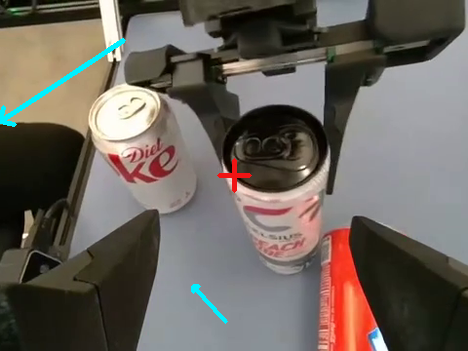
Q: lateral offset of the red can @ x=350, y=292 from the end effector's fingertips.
right 7.3 centimeters
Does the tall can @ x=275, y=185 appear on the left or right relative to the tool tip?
right
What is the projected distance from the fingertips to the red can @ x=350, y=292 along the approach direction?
approx. 8.0 centimeters
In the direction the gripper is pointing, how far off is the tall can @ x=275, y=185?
approx. 5.6 centimeters
